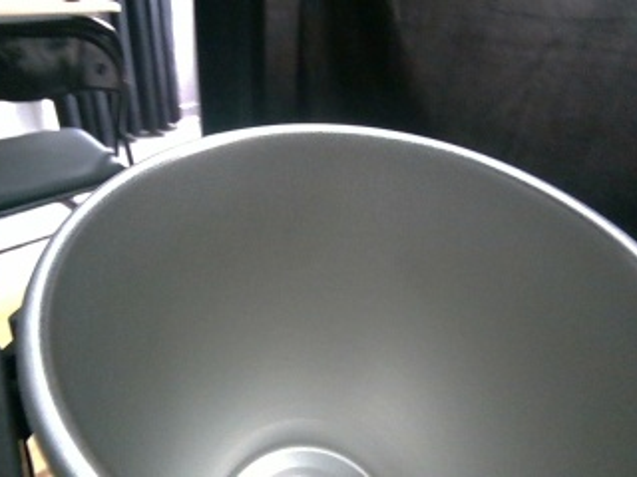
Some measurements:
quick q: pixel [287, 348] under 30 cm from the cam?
Yes.
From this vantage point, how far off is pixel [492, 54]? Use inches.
About 43.0 in from the camera.
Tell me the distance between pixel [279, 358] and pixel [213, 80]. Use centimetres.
approx 135.7 cm
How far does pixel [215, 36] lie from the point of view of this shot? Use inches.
51.2 in from the camera.
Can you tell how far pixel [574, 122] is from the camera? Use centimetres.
Depth: 103.0 cm.
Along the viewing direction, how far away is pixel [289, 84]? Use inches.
Maybe 58.5 in.
